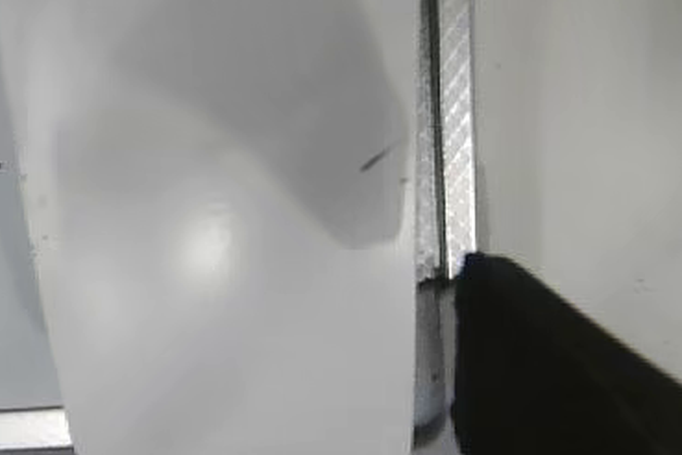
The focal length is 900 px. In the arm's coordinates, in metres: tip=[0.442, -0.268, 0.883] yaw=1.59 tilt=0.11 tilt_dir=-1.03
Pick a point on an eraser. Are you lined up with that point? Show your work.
Eraser: at (206, 87)
Spot straight below the gripper: (209, 234)
Offset right in the picture ≈ -0.002 m
Offset up in the picture ≈ 0.024 m
Picture right, in the arm's axes = (cos(yaw), sin(yaw)) = (cos(1.59), sin(1.59)) = (-0.019, 1.000)
Picture up, in the arm's axes = (-sin(yaw), cos(yaw)) = (-1.000, -0.019)
Move = offset right × picture right + offset up × picture up = -0.002 × (-0.019, 1.000) + 0.024 × (-1.000, -0.019) = (-0.024, -0.002) m
Goal = tip + move = (0.442, -0.268) + (-0.024, -0.002) = (0.418, -0.270) m
Length of the move = √((-0.024)² + (-0.002)²) = 0.024 m
Lined up (within 0.02 m)? 0.024 ≥ 0.02, so no
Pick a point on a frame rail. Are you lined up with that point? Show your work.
Frame rail: at (450, 87)
Spot straight below the gripper: (209, 234)
Offset right in the picture ≈ 0.040 m
Offset up in the picture ≈ 0.011 m
Picture right, in the arm's axes = (cos(yaw), sin(yaw)) = (cos(1.59), sin(1.59)) = (-0.019, 1.000)
Picture up, in the arm's axes = (-sin(yaw), cos(yaw)) = (-1.000, -0.019)
Move = offset right × picture right + offset up × picture up = 0.040 × (-0.019, 1.000) + 0.011 × (-1.000, -0.019) = (-0.012, 0.040) m
Goal = tip + move = (0.442, -0.268) + (-0.012, 0.040) = (0.430, -0.228) m
Length of the move = √((-0.012)² + 0.040²) = 0.042 m
Lined up (within 0.02 m)? 0.042 ≥ 0.02, so no
